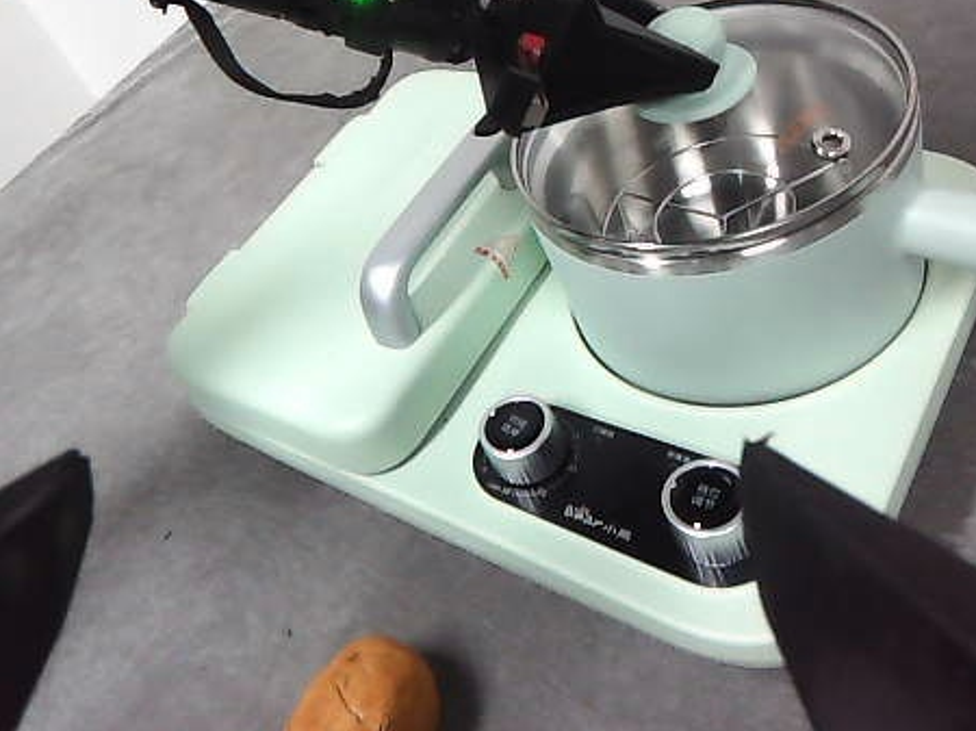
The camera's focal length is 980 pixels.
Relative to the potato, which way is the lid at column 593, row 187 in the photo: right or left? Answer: right
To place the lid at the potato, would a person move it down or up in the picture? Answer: down
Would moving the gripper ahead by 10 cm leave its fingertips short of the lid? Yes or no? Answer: yes
